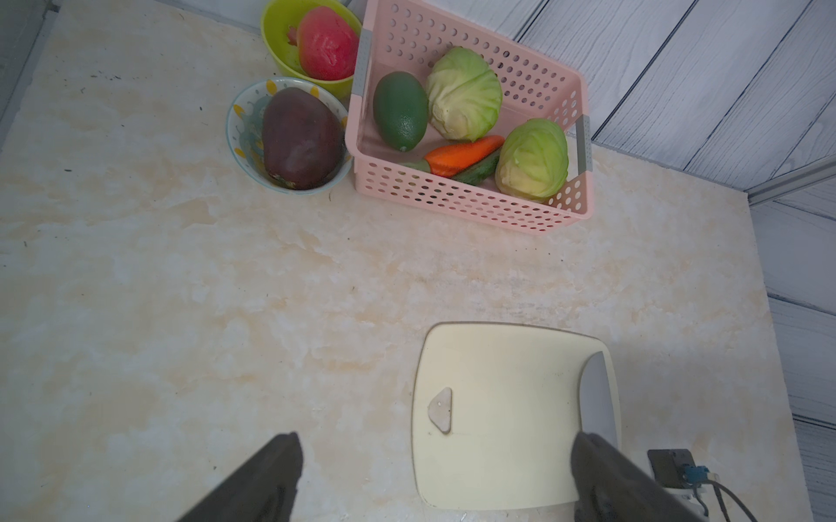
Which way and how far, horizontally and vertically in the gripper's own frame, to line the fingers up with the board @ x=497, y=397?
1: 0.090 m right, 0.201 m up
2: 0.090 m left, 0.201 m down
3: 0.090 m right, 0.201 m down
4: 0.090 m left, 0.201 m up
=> 3
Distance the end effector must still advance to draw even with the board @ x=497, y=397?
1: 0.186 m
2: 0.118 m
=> 1
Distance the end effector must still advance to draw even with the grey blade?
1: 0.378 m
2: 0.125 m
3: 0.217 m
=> 3
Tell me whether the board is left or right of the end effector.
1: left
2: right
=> 2
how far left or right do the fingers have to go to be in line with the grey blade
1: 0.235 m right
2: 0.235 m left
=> 1
